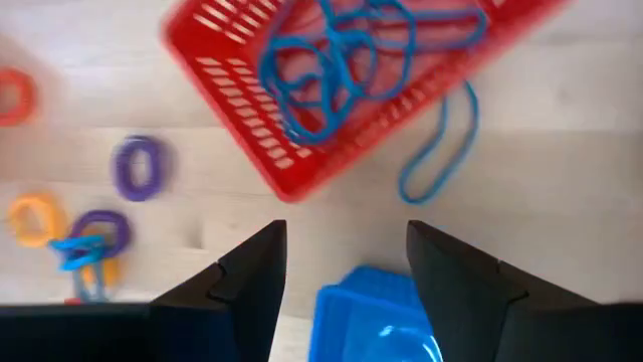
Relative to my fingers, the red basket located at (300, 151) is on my left.
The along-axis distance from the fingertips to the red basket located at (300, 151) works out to 0.092 m.
